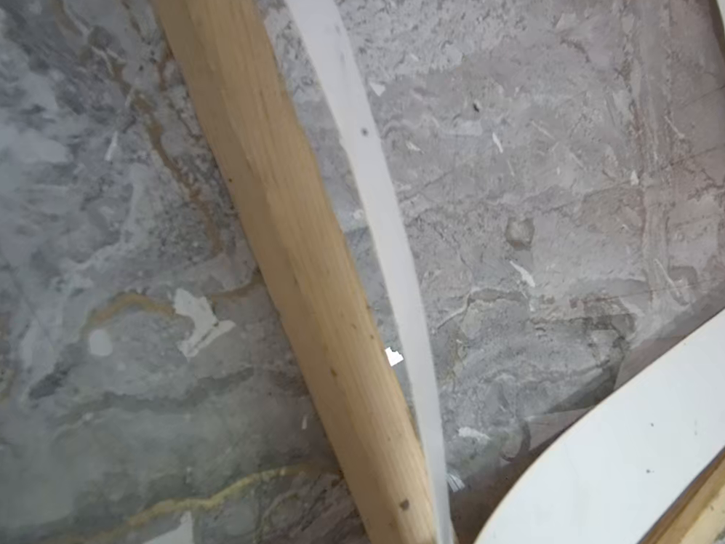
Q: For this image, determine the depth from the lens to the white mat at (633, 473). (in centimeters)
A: About 16.1 cm from the camera.
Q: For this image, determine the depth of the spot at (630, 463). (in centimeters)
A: About 16.2 cm from the camera.
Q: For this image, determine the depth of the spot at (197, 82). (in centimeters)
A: About 12.0 cm from the camera.
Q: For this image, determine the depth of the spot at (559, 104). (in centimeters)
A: About 18.5 cm from the camera.
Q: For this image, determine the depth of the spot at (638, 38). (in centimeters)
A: About 21.5 cm from the camera.
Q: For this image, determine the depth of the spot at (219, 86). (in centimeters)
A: About 11.4 cm from the camera.
